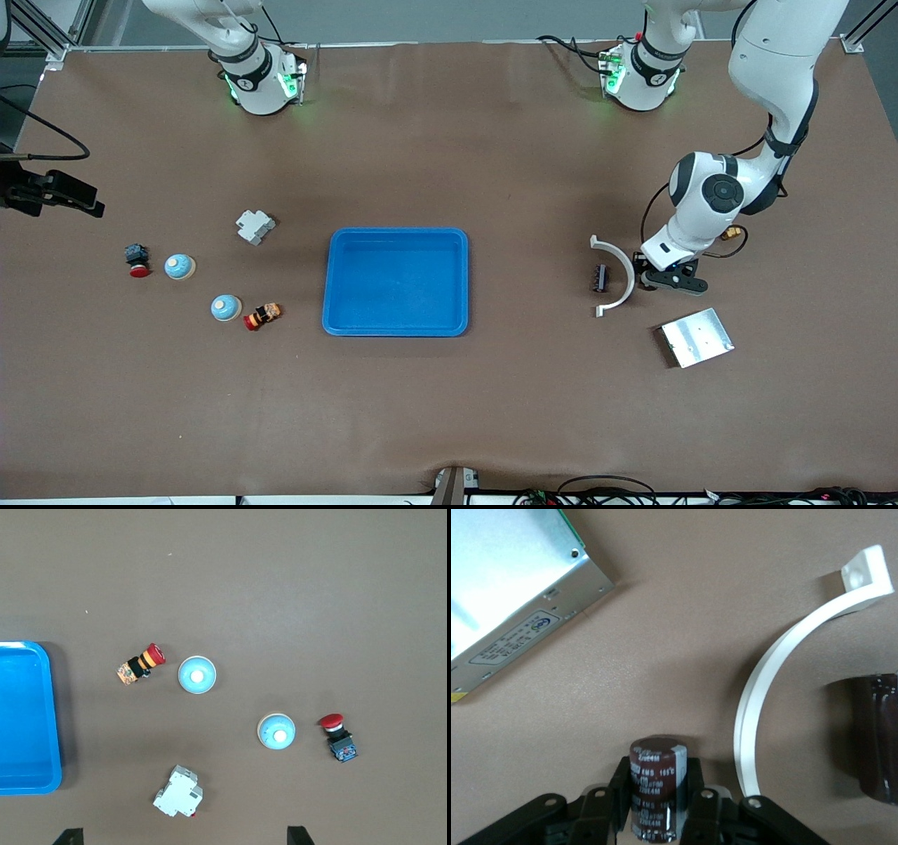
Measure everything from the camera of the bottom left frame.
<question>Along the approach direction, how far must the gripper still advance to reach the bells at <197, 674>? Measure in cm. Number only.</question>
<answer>39.7</answer>
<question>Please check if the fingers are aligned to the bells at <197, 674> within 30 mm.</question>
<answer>no</answer>
